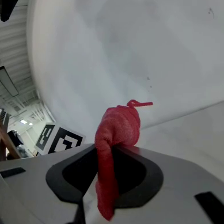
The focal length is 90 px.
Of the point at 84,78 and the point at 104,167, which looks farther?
the point at 84,78

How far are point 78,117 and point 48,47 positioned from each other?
0.70 m

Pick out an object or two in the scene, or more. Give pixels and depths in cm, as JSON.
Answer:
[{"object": "cloth", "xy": [118, 123], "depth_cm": 10.6}]

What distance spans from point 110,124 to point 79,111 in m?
0.67

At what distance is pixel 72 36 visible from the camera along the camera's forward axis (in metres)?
0.30

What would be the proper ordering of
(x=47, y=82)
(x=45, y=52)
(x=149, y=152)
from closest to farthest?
(x=149, y=152)
(x=45, y=52)
(x=47, y=82)

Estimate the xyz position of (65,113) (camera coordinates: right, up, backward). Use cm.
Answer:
(-60.1, -3.4, -105.3)

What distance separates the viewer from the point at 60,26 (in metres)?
0.30

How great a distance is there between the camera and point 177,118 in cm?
26.2

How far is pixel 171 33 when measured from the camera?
0.14 meters

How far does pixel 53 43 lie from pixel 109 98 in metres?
0.57

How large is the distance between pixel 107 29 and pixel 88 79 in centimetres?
25.4

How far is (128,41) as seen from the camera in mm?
213

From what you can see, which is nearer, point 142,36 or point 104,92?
point 142,36

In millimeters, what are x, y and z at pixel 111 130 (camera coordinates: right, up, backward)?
(-1, -22, -104)

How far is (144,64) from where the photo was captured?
232 mm

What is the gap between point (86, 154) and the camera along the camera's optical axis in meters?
0.08

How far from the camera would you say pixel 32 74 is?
1.50 meters
